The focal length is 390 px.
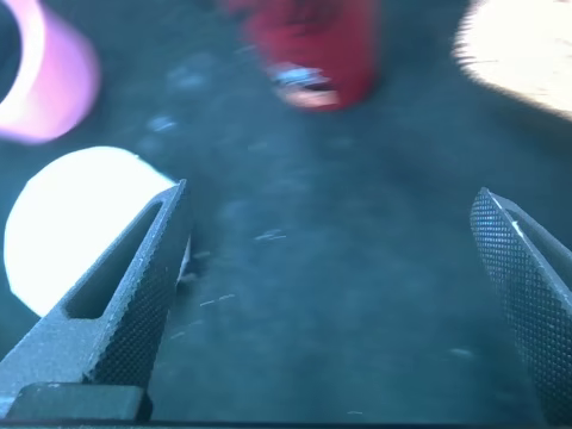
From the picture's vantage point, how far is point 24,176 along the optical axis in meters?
0.280

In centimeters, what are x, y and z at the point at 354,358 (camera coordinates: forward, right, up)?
(22.3, 4.0, -8.4)

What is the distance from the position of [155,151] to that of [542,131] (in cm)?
23.3

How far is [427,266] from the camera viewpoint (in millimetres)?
216

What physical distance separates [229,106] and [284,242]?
94 mm

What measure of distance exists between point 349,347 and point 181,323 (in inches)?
4.22

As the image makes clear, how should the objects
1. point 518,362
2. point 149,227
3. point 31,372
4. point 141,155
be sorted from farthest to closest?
point 141,155 > point 518,362 > point 149,227 > point 31,372

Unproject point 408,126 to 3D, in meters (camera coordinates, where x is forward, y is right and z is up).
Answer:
(0.222, 0.071, 0.051)

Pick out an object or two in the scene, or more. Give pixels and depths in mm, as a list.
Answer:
- can (311,54): 177 mm

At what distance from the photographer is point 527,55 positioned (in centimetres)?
18.1

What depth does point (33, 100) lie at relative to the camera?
23.1cm

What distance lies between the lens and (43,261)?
235 millimetres

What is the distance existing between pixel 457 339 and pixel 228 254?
0.469 ft

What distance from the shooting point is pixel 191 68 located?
0.257 meters

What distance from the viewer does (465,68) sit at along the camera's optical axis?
0.216 m

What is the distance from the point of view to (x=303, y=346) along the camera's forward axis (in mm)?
231

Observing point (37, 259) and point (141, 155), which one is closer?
point (37, 259)
